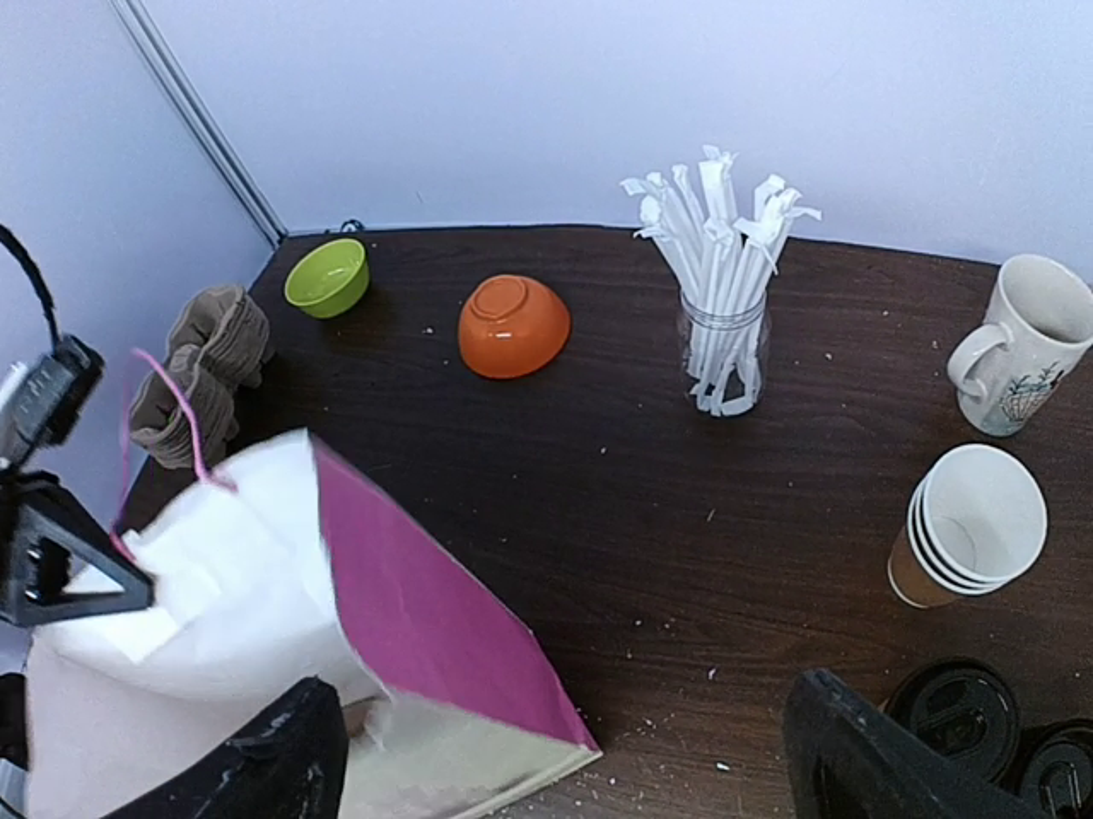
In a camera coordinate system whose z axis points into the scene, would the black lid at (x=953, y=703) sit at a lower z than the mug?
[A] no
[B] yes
[B]
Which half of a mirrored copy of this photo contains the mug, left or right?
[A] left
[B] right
[A]
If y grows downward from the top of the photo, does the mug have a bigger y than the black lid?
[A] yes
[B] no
[B]
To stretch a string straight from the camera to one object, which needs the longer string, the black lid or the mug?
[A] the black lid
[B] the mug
[B]
